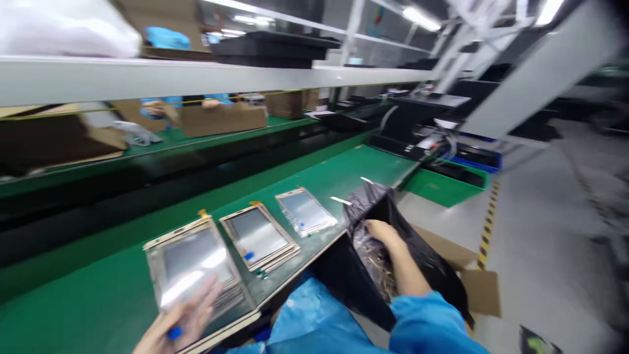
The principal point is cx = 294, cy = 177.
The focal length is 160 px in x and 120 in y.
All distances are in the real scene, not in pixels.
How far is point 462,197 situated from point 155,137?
2611mm

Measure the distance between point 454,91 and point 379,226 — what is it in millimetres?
1769

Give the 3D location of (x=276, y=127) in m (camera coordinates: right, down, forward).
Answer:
(-0.141, -0.537, 1.258)

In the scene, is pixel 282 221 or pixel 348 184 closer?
pixel 282 221

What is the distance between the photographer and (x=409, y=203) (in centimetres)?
153.3

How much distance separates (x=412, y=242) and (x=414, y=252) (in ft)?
0.185

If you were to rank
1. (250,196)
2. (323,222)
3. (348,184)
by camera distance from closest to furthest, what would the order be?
1. (323,222)
2. (250,196)
3. (348,184)

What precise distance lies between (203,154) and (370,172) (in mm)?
994

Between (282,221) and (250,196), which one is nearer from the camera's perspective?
(282,221)

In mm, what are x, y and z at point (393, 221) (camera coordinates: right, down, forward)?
(428, 249, 674)

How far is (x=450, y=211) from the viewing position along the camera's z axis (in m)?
1.562

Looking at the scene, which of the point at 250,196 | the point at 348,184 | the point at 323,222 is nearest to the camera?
the point at 323,222

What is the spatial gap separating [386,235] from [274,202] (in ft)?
1.156

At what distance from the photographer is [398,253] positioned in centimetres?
36.7

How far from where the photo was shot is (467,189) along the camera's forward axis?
1.528 meters

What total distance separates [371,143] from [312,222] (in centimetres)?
81.2

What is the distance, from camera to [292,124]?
136.2 cm

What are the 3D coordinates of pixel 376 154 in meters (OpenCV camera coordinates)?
(0.480, -0.186, 0.918)

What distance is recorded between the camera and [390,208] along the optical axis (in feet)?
2.127

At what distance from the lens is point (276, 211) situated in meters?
0.522

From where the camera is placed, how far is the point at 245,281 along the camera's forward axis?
35.5 cm

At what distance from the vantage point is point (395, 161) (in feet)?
2.891
